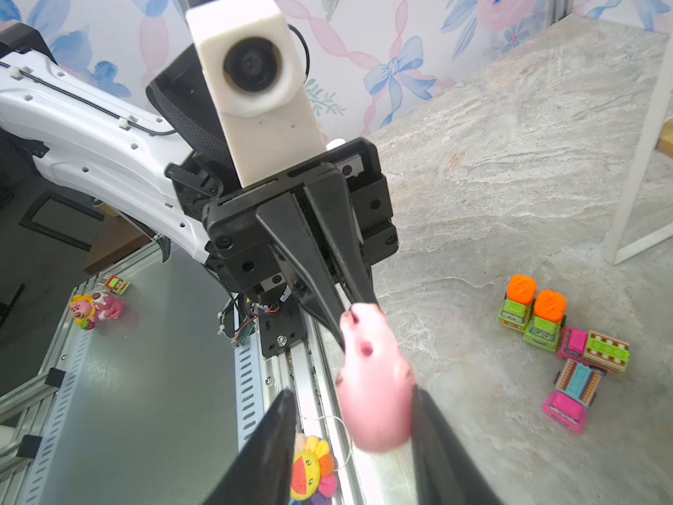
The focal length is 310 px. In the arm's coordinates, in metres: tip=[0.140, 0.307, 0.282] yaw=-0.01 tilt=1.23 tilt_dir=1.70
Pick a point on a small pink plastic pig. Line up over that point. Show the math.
Small pink plastic pig: pixel (376, 377)
Where the gripper would land: (348, 406)
Gap right in the image: about 0.011 m
Gap up in the image: about 0.006 m
Image right, in the arm's axes = (cos(yaw), sin(yaw)) = (cos(-0.01), sin(-0.01)) = (1.000, -0.010)
Image up, in the arm's axes = (-sin(yaw), cos(yaw)) = (0.010, 1.000)
Move = gap right * image right + gap up * image up = 0.011 * (1.000, -0.010) + 0.006 * (0.010, 1.000) = (0.011, 0.006) m
Target = tip + move = (0.140, 0.307) + (0.011, 0.006) = (0.151, 0.313) m
Length of the move = sqrt(0.011^2 + 0.006^2) = 0.013 m
Lined up already (within 0.02 m)? 0.013 < 0.02, so yes
